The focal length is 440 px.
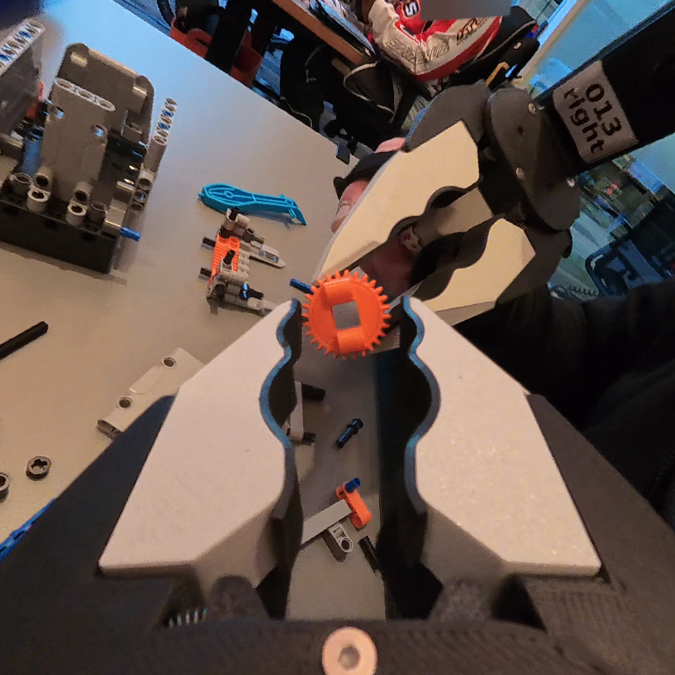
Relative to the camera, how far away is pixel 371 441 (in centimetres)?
27.5

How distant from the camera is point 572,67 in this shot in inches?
132.74

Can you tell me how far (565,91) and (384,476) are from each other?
0.218m

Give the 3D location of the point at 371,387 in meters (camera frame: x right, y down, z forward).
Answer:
(0.026, 0.036, 0.310)

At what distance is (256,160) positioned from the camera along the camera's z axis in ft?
1.428

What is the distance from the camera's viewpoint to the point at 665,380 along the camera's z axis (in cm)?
28.0

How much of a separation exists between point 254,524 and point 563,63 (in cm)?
465.0

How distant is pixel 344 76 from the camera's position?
5.011ft

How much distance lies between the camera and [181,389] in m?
0.096

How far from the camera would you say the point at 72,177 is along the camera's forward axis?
0.225 m

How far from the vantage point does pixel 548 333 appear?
0.347 metres

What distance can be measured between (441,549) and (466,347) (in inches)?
2.07

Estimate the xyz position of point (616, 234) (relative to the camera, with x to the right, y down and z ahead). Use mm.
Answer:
(2279, -821, 3543)

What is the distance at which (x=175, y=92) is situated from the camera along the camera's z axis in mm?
434

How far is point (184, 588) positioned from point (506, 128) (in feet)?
0.699

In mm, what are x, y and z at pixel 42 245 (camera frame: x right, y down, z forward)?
(-149, -45, 233)
